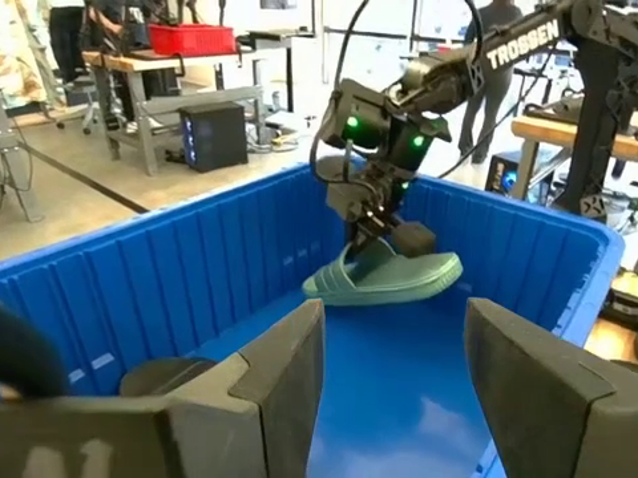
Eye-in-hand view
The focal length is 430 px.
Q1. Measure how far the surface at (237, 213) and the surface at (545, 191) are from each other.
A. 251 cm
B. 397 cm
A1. A. 251 cm

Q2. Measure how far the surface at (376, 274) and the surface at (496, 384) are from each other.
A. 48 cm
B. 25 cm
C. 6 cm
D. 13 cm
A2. A. 48 cm

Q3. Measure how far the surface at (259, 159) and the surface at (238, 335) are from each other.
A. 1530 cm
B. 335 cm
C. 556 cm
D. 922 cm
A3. B. 335 cm

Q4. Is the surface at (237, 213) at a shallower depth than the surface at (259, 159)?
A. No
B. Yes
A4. B. Yes

